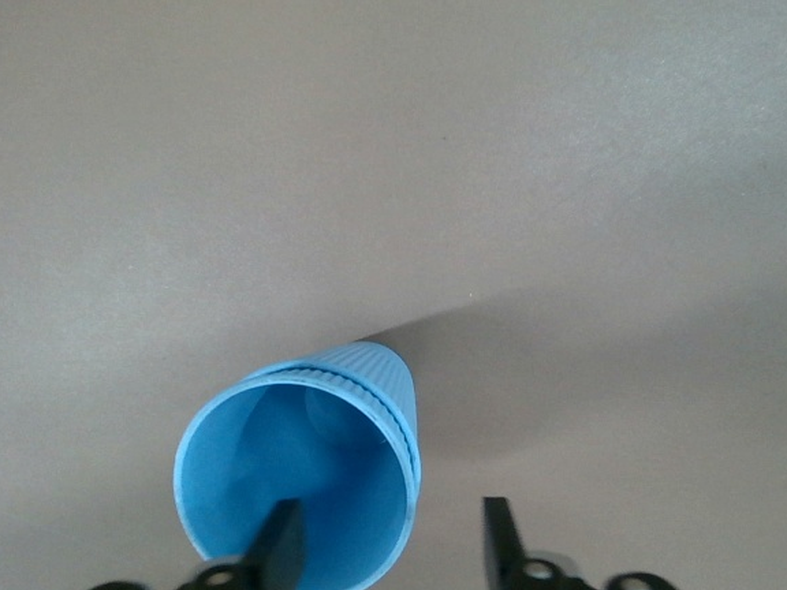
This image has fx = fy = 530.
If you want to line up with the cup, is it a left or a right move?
Left
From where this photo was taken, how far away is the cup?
27.6 cm
